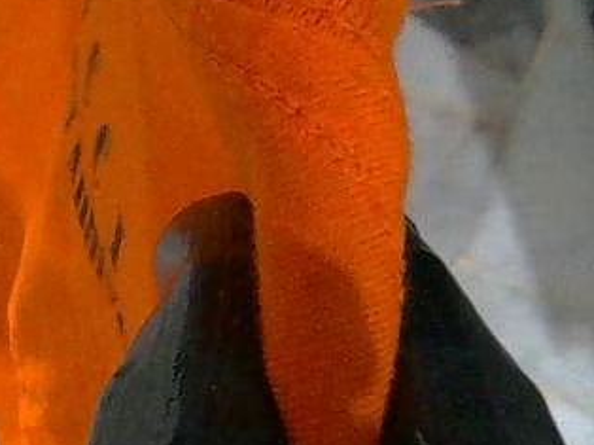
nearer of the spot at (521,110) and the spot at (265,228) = The spot at (265,228).
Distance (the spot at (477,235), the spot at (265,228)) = 0.747 m.
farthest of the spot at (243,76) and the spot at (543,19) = The spot at (543,19).
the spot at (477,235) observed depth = 0.788 m.
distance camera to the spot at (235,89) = 0.067 m.
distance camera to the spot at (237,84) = 0.067 m.
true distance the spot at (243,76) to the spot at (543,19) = 0.874 m.
